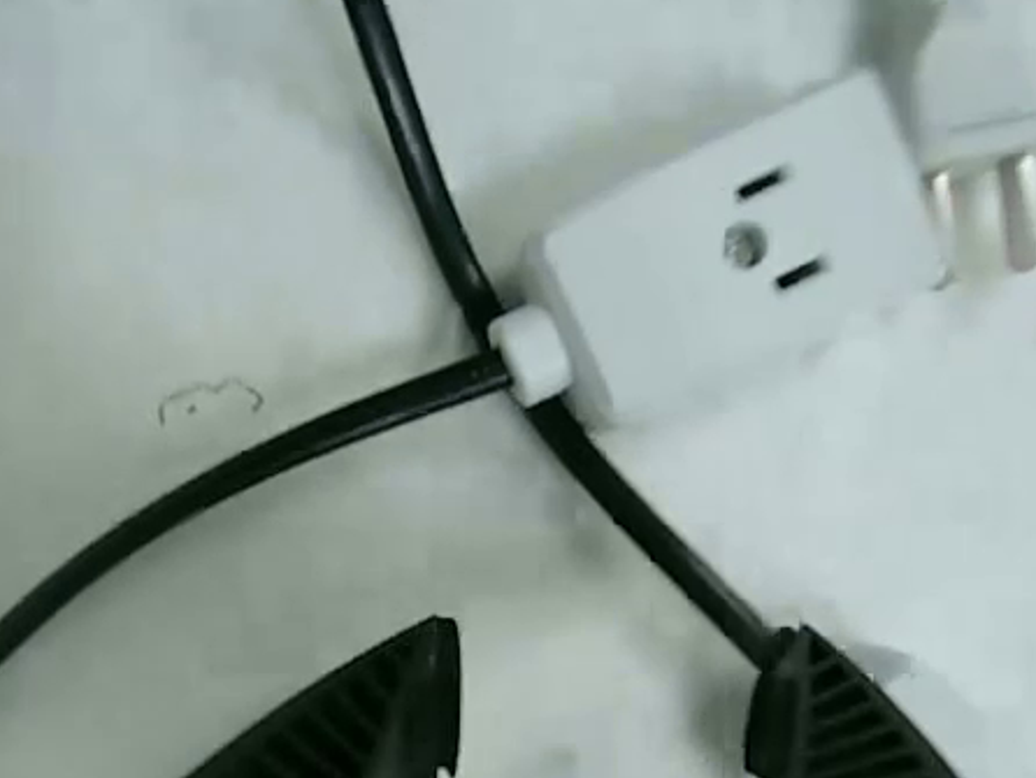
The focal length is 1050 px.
The actual length of the white plug at x=725, y=258 is close to 5.7cm.
From the look of it, the white plug at x=725, y=258 is 13.4cm from the camera.
The estimated width of the white plug at x=725, y=258 is 2.8cm.
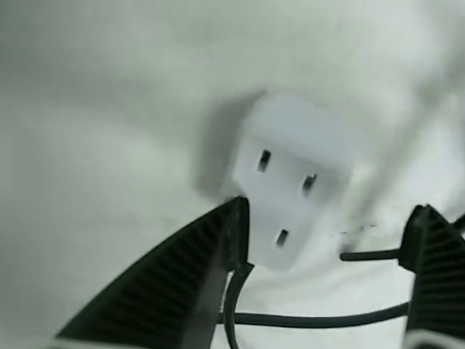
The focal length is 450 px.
From the look of it, the white outlet socket block at x=300, y=163 is 13.1cm from the camera.
The estimated width of the white outlet socket block at x=300, y=163 is 4.2cm.
